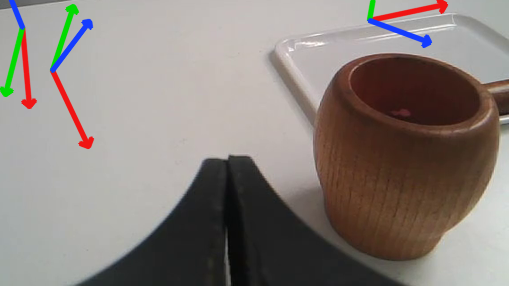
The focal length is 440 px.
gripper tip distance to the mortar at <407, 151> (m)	0.135
